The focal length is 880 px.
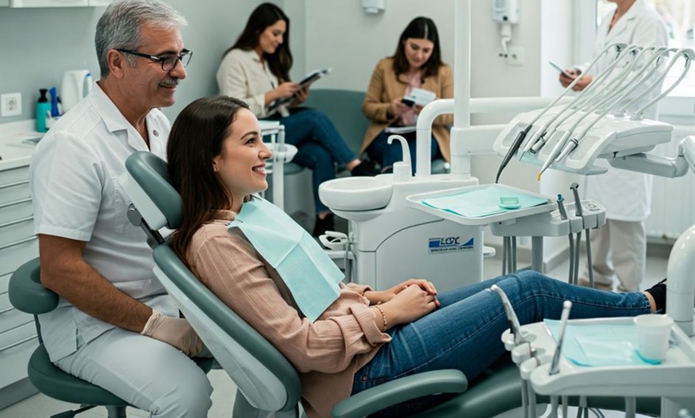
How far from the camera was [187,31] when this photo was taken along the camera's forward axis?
425 cm

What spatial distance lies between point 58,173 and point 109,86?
29 centimetres

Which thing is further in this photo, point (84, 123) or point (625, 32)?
point (625, 32)

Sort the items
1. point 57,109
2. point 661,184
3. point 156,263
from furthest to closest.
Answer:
1. point 661,184
2. point 57,109
3. point 156,263

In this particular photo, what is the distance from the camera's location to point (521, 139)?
89.4 inches

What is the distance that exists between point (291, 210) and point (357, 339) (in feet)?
9.93

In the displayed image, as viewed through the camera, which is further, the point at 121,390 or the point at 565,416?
the point at 121,390

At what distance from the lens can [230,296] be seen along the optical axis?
1.79 metres

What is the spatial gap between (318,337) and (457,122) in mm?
1015

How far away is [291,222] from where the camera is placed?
208 centimetres

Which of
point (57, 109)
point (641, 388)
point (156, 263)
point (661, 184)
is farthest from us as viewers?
point (661, 184)

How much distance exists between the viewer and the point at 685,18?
13.6 feet

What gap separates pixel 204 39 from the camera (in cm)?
438

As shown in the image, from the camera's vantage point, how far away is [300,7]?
16.3 feet

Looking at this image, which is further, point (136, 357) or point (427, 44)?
point (427, 44)

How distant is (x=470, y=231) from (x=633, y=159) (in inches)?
22.1

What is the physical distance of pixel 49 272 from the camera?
6.31 ft

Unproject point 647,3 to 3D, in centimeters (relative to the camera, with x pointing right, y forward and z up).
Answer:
(123, 363, 84)

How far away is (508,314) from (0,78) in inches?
101

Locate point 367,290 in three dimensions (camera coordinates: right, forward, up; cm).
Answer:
(5, 219, -20)

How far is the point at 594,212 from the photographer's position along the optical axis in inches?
93.4

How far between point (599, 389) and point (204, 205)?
0.92 metres

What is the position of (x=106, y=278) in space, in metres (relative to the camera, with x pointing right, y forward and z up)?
(-0.55, 2.04, -0.16)
